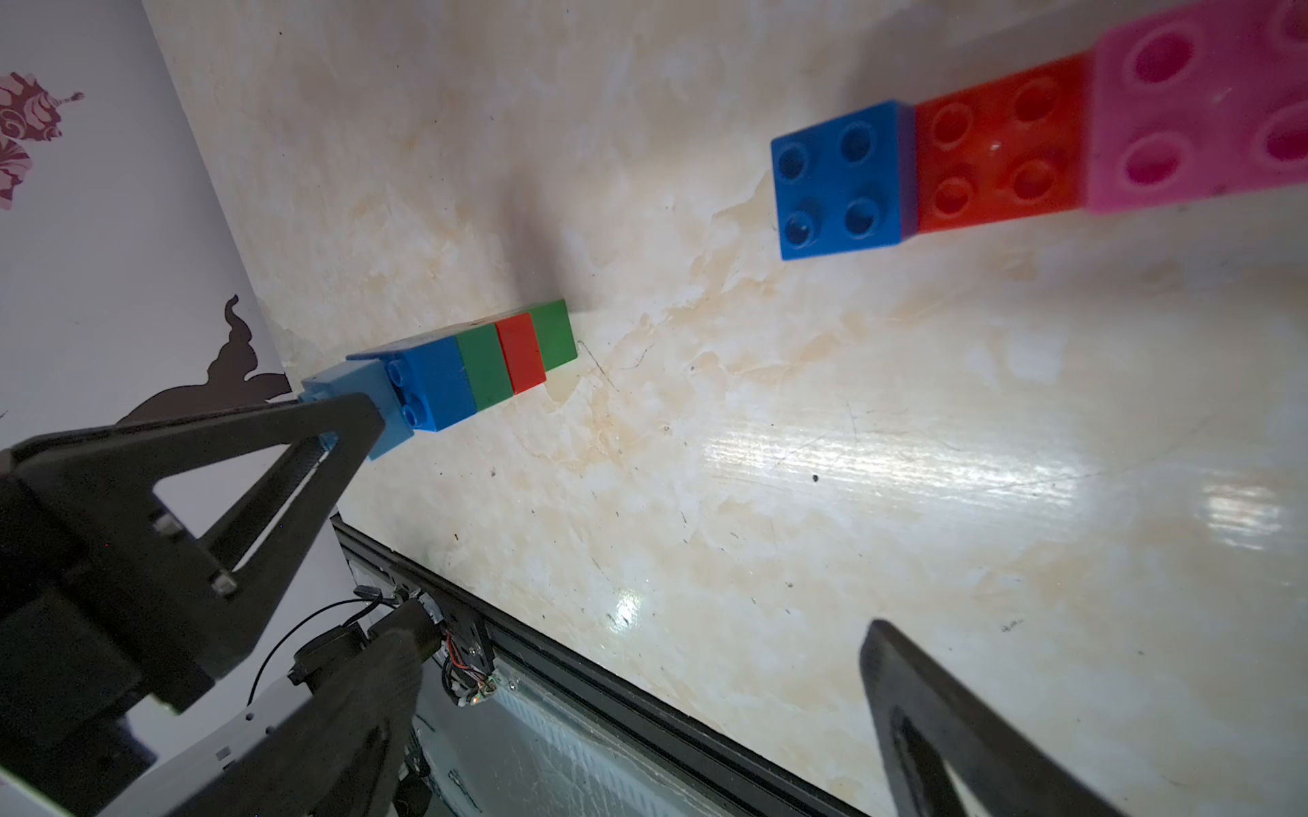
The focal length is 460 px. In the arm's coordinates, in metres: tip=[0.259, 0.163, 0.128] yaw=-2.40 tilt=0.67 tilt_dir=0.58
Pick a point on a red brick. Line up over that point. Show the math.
Red brick: pixel (998, 164)
Going straight down, the gripper lands at: (828, 437)
Error right in the image ~ 0.036 m
Error up in the image ~ 0.091 m
Image right, in the arm's axes = (cos(yaw), sin(yaw)) = (cos(-2.40), sin(-2.40)) = (-0.737, -0.675)
Image up, in the arm's axes = (-sin(yaw), cos(yaw)) = (0.675, -0.737)
Move = error right * image right + error up * image up = 0.036 * (-0.737, -0.675) + 0.091 * (0.675, -0.737) = (0.035, -0.091) m
Target = tip + move = (0.259, 0.163) + (0.035, -0.091) = (0.294, 0.072) m
Distance to move = sqrt(0.035**2 + (-0.091)**2) = 0.097 m
Lined up already (within 0.02 m)? 0.097 >= 0.02, so no
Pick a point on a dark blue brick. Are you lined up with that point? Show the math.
Dark blue brick: pixel (838, 181)
Going straight down, the gripper lands at: (828, 437)
Error right in the image ~ 0.003 m
Error up in the image ~ 0.086 m
Image right, in the arm's axes = (cos(yaw), sin(yaw)) = (cos(-2.40), sin(-2.40)) = (-0.737, -0.675)
Image up, in the arm's axes = (-sin(yaw), cos(yaw)) = (0.675, -0.737)
Move = error right * image right + error up * image up = 0.003 * (-0.737, -0.675) + 0.086 * (0.675, -0.737) = (0.056, -0.065) m
Target = tip + move = (0.259, 0.163) + (0.056, -0.065) = (0.315, 0.098) m
Distance to move = sqrt(0.056**2 + (-0.065)**2) = 0.086 m
Lined up (within 0.02 m)? 0.086 >= 0.02, so no
